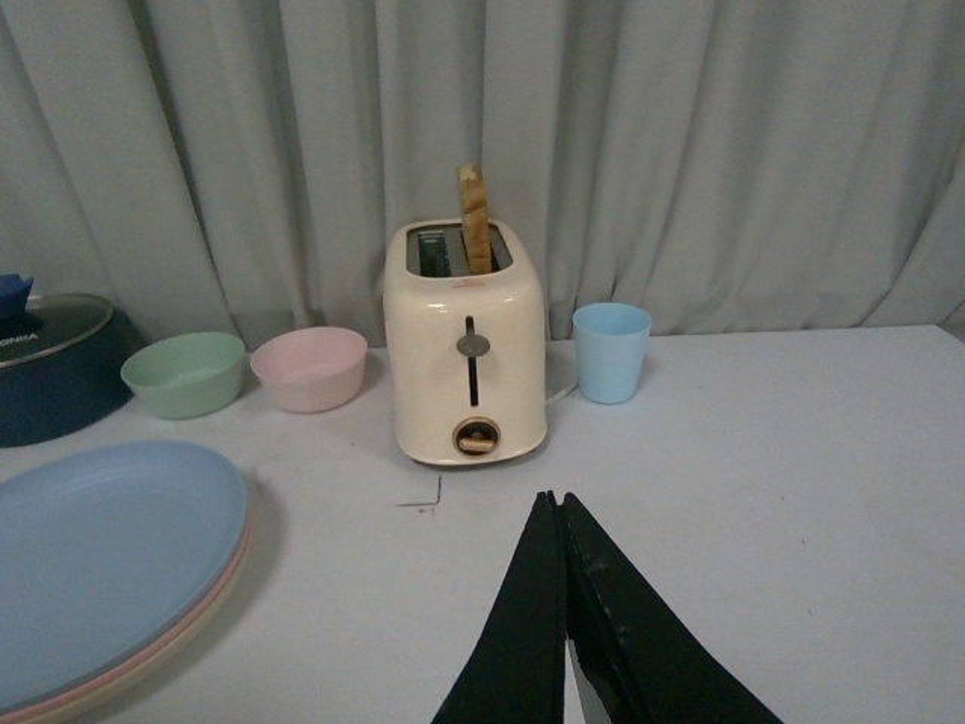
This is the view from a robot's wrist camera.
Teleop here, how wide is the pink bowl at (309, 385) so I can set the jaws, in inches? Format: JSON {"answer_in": 4}
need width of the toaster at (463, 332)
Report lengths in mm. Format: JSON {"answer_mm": 122}
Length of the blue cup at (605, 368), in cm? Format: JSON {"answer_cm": 10}
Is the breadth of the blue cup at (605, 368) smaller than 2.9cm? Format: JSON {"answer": false}
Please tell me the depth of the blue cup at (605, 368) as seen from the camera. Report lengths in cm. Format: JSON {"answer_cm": 58}
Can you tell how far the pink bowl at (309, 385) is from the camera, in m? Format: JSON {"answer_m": 0.58}
